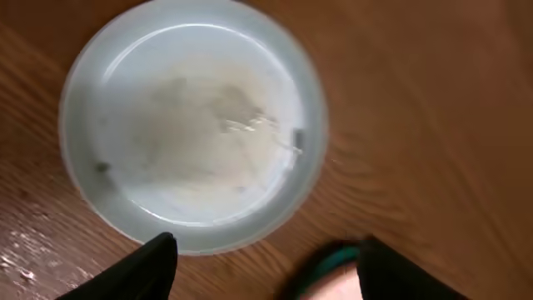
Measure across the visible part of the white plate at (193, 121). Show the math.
True size ~ 20.0 cm
Edges: (60, 127), (326, 127)
Size in pixels = 326 - 60 = 266 px
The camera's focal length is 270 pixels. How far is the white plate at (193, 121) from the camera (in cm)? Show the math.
Depth = focal length * true size / size in pixels = 270 * 20.0 / 266 = 20.3 cm
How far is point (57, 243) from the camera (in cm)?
18.7
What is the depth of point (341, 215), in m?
0.27
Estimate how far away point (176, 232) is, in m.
0.21
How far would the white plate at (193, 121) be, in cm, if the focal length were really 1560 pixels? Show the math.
Depth = focal length * true size / size in pixels = 1560 * 20.0 / 266 = 117.3 cm
